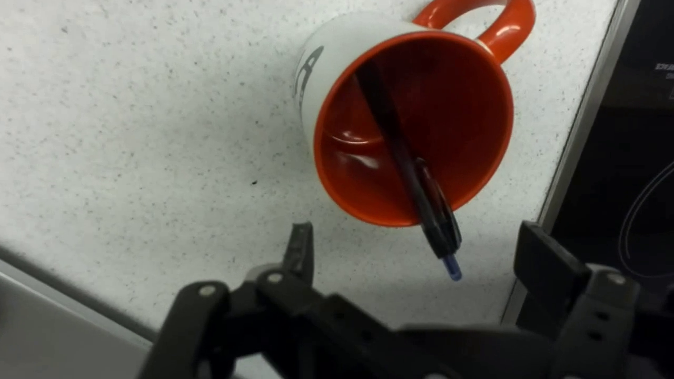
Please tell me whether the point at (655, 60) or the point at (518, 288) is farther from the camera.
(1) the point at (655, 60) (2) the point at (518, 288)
(2) the point at (518, 288)
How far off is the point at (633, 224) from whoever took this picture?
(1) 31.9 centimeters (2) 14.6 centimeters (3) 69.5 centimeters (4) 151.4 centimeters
(1) 31.9 centimeters
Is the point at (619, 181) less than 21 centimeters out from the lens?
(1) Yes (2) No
(2) No
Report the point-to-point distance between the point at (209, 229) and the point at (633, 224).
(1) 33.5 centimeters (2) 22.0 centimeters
(1) 33.5 centimeters
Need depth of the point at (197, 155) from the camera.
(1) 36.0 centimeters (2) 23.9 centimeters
(2) 23.9 centimeters
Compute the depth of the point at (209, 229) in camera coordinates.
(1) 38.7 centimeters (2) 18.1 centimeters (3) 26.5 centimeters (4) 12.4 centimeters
(3) 26.5 centimeters
